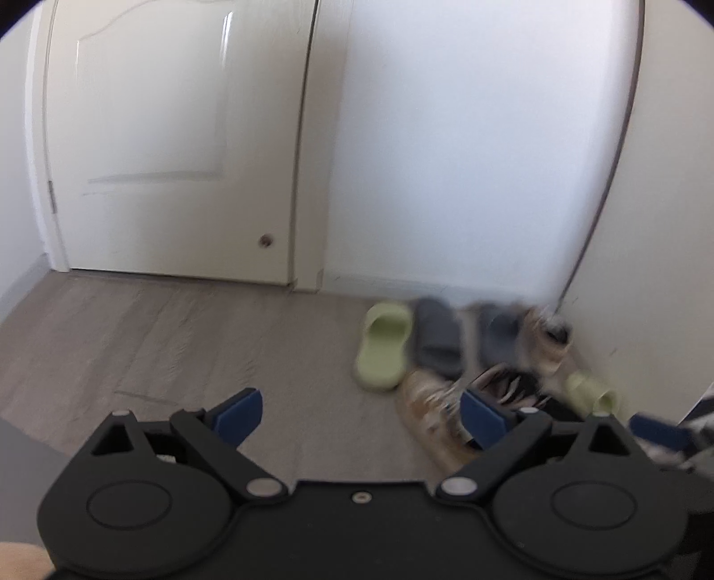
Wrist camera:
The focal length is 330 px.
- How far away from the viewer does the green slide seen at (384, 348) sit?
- Depth: 0.700 m.
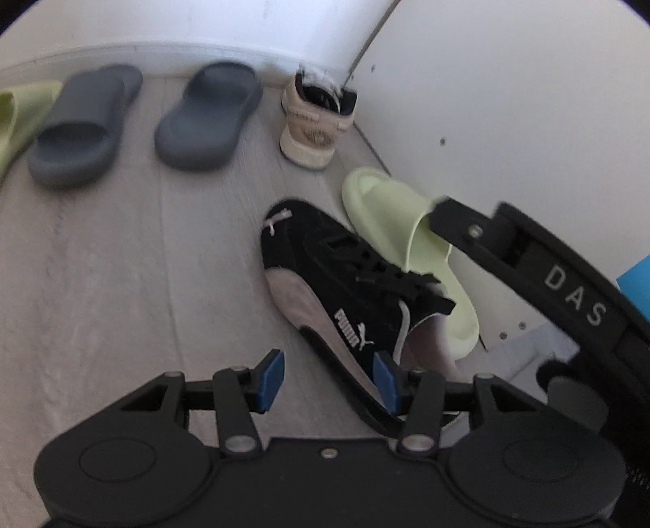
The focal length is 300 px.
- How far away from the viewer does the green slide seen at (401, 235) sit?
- Depth: 0.309 m.
